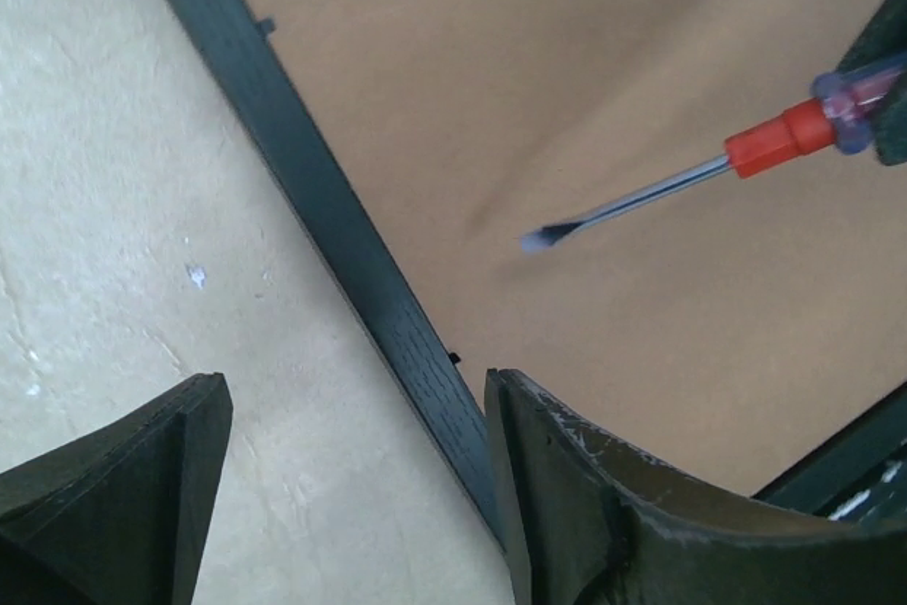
the screwdriver side relative to gripper (left/right) = right
estimated depth of the screwdriver (mm) = 144
